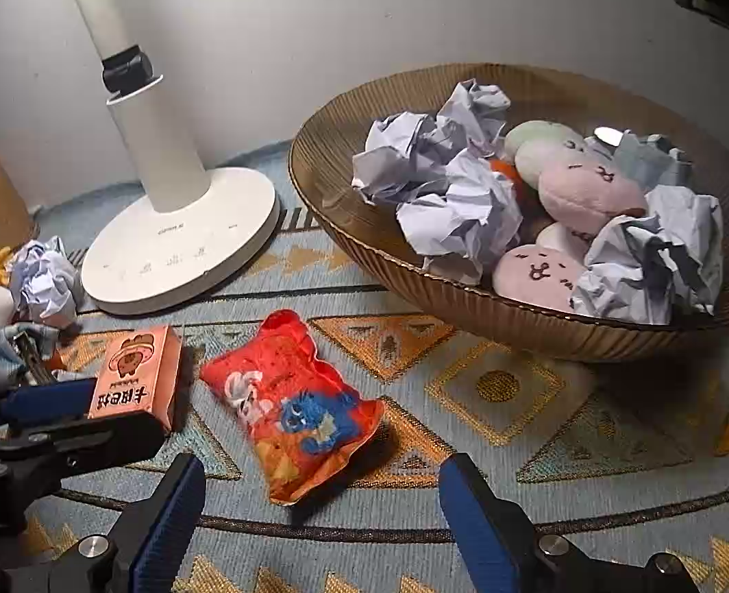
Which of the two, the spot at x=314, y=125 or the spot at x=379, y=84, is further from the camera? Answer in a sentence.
The spot at x=379, y=84 is the more distant one.

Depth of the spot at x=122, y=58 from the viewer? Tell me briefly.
Roughly 22.1 cm from the viewpoint.

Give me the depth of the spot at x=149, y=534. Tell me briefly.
Somewhere near 6.7 cm.

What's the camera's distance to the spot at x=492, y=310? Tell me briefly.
Somewhere near 12.1 cm.

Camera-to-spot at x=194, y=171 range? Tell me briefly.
Roughly 29.5 cm.

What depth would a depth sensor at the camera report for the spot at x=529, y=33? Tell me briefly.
Looks like 26.6 cm.

